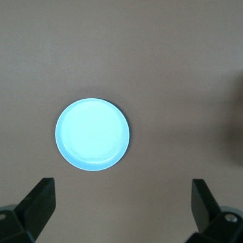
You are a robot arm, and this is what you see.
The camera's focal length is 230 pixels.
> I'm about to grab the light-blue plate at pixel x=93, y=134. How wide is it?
Around 187 mm
